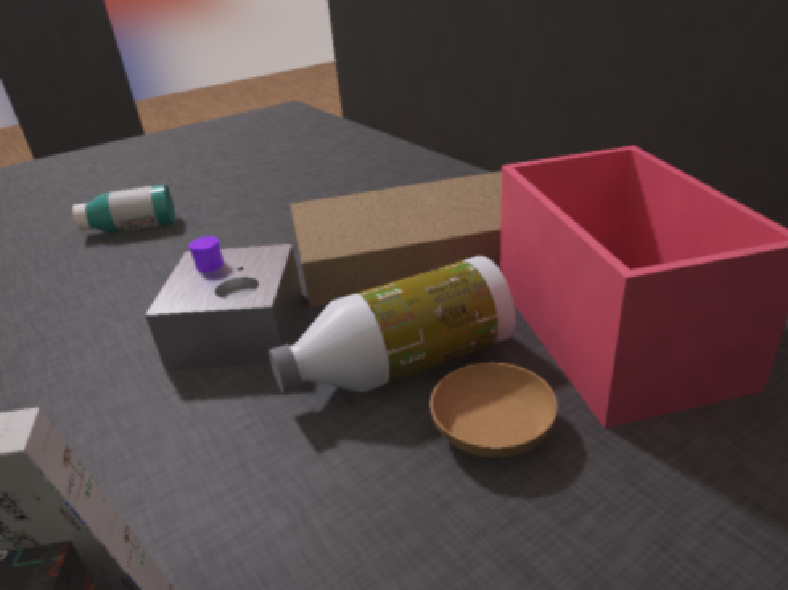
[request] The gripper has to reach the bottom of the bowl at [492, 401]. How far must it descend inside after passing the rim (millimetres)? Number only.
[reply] 17
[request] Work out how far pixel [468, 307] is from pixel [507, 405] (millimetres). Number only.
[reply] 73
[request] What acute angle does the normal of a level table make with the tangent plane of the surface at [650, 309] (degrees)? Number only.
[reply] 0
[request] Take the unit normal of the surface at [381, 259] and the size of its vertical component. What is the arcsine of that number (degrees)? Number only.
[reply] 1
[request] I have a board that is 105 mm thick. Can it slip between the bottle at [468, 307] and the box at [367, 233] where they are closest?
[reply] no
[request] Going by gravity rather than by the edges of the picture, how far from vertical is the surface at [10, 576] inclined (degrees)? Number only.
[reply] 90
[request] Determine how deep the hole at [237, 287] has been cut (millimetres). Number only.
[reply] 9
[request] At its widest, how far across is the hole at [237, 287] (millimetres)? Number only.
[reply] 34
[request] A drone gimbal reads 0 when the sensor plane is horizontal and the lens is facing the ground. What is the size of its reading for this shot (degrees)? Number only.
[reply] 59
